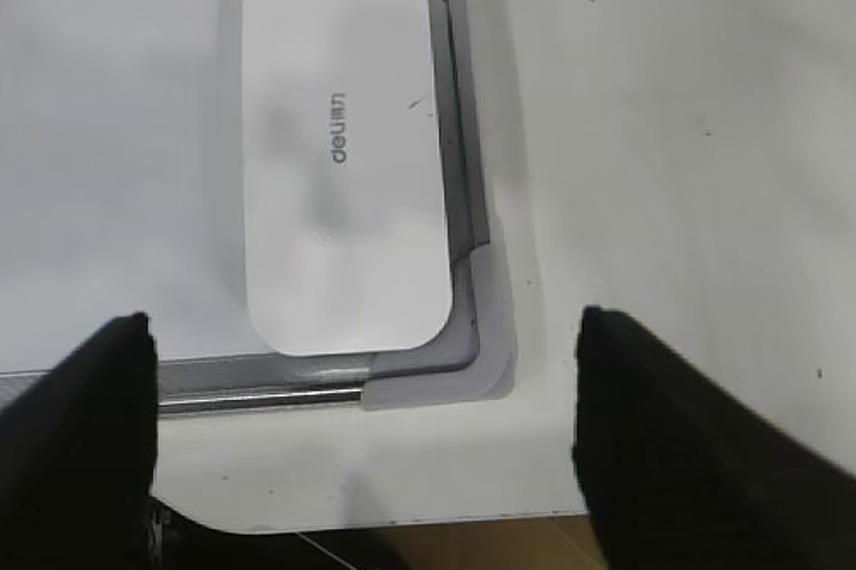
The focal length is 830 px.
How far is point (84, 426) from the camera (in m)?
0.093
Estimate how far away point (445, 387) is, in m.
0.252
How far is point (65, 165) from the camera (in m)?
0.295
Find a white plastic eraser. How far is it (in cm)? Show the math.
Pixel: (344, 193)
Edges: (243, 162), (438, 147)
Apparent size = √((438 − 243)² + (162 − 147)²) = 196 px
Physical size ≈ 5.9 cm
Distance = focal length × physical size / apparent size = 830 × 5.9 / 196 = 25.0 cm
